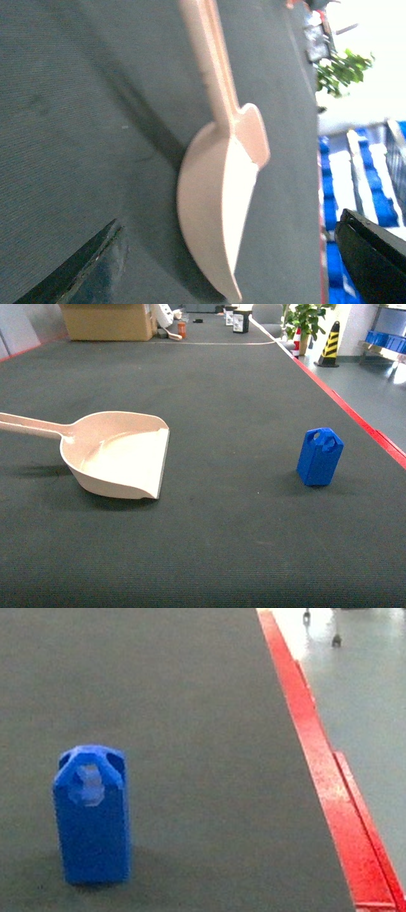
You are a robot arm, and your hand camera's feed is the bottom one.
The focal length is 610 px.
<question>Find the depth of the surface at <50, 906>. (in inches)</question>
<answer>15.6</answer>
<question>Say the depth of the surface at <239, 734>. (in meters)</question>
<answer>0.640</answer>
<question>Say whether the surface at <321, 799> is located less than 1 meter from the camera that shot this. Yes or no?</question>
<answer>Yes.</answer>
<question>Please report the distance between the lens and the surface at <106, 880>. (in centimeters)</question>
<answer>41.6</answer>
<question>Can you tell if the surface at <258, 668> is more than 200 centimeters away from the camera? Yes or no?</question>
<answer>No.</answer>
